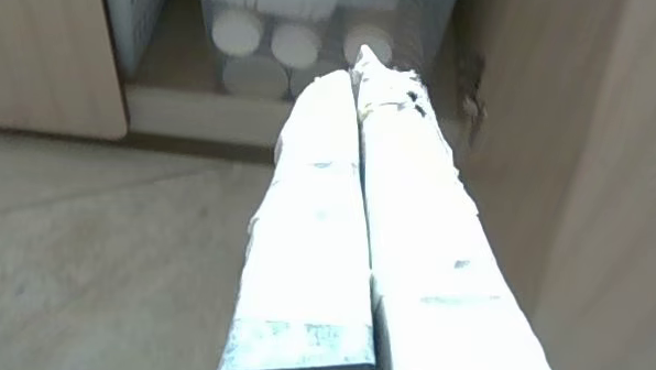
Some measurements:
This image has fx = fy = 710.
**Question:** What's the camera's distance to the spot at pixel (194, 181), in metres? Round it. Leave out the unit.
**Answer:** 0.90

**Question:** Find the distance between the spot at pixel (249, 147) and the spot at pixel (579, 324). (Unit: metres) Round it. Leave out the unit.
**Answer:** 0.51

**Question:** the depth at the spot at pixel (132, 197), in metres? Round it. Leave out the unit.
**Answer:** 0.88

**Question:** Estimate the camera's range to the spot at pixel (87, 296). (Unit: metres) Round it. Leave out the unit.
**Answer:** 0.80

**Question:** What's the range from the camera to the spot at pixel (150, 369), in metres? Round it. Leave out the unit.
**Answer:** 0.75

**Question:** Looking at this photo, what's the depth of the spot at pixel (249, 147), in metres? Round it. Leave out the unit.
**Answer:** 0.92

